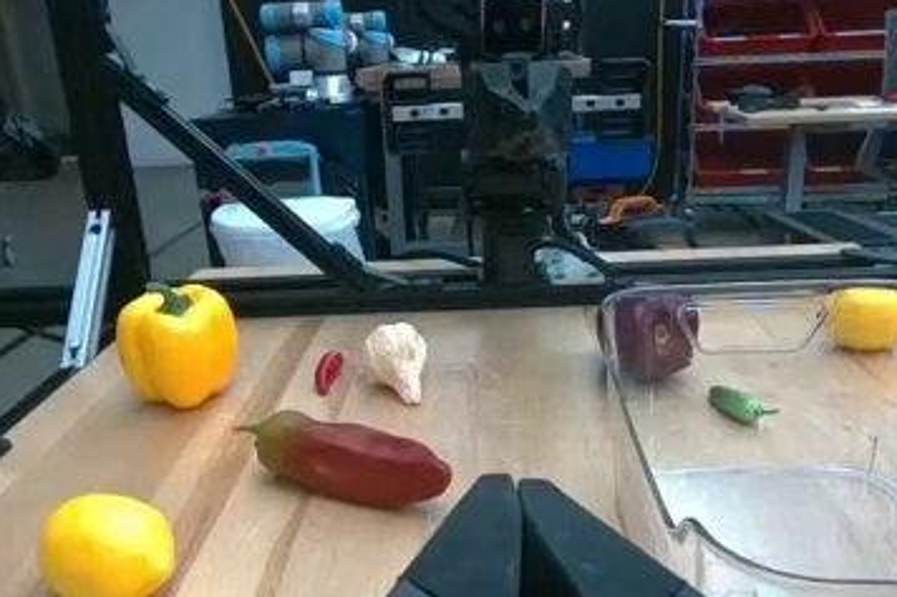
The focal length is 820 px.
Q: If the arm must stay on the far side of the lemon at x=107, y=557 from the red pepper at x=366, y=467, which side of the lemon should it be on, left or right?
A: left
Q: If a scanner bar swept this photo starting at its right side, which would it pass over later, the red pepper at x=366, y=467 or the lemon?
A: the lemon
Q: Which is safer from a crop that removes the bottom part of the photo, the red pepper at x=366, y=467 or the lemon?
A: the red pepper
